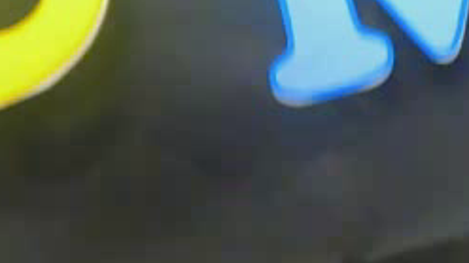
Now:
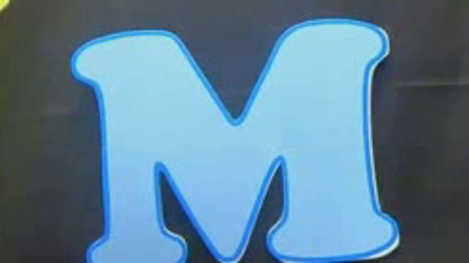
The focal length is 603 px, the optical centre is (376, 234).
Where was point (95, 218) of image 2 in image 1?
[273, 33]
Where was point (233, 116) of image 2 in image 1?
out of view
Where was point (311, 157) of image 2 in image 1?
out of view
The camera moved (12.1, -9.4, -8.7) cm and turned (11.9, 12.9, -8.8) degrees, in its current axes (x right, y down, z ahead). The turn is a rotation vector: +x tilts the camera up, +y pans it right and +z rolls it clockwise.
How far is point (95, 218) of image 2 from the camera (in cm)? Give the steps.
Same point in image 1: (273, 33)
Lens distortion: too large to triangulate
Estimated depth ≈ 59.0 cm
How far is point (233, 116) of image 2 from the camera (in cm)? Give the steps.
Same point in image 1: out of view, so can't triangulate
Estimated depth ≈ 61.0 cm
